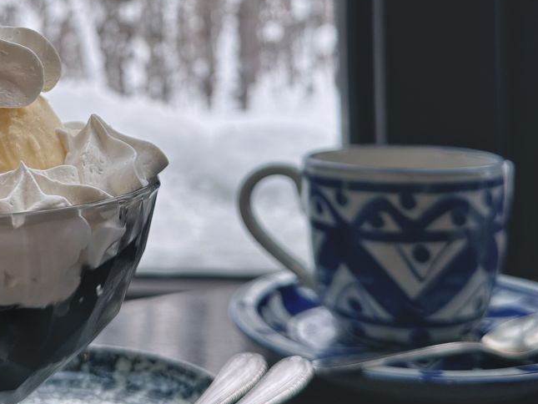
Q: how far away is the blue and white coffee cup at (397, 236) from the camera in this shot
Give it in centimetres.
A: approx. 45.7 cm
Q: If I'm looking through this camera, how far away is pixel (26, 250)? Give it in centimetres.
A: approx. 33.6 cm
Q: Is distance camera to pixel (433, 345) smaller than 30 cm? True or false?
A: false
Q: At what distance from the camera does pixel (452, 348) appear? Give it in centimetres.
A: approx. 45.5 cm
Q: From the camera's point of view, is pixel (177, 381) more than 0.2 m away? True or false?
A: true
